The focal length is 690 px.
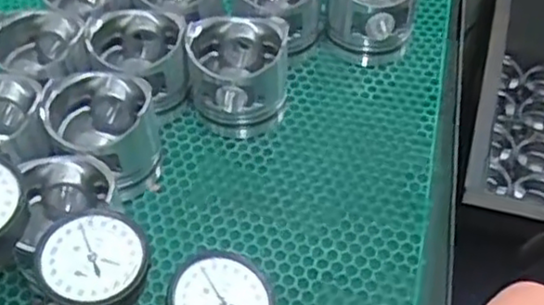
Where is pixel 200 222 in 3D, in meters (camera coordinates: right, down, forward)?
(-0.063, 0.062, 0.609)

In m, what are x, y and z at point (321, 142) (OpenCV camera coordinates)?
(0.048, -0.010, 0.675)

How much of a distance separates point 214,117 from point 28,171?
17.9cm

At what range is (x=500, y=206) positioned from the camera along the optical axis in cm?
75.8

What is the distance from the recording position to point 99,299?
0.326 metres

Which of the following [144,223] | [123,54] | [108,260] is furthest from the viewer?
[123,54]

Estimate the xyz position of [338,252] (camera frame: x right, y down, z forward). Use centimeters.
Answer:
(5.6, 8.5, 58.5)

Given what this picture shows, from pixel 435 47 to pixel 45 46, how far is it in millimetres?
424

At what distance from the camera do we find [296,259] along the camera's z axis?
581 millimetres

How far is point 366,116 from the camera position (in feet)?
2.302

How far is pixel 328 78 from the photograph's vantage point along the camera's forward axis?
74.9 centimetres

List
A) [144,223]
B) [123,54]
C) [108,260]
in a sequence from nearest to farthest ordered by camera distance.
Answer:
[108,260]
[144,223]
[123,54]

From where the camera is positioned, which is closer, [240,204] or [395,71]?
[240,204]

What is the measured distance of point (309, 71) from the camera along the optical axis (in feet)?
2.477

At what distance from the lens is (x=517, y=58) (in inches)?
68.62

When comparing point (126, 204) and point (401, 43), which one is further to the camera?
point (401, 43)

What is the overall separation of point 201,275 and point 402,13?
46.4 cm

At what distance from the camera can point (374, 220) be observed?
2.003 ft

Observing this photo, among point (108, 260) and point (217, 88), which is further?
point (217, 88)

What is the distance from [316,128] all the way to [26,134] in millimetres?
273

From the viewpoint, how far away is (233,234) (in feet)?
1.967

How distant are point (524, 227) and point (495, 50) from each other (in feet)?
1.790

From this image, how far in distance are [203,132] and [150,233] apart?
0.124 meters
